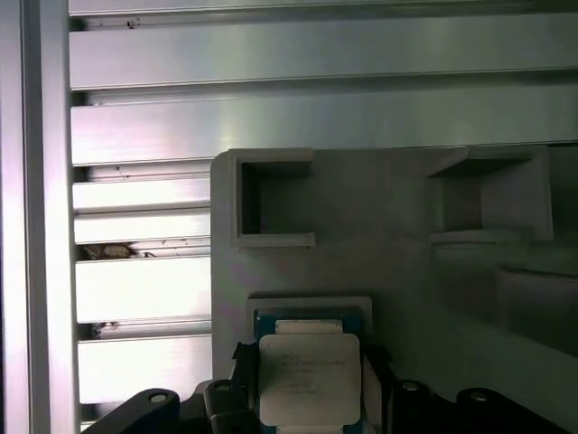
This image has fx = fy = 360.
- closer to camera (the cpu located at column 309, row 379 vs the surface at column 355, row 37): the cpu located at column 309, row 379
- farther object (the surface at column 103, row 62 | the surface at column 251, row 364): the surface at column 103, row 62
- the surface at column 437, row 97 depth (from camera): 19 centimeters
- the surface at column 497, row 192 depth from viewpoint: 16 centimeters
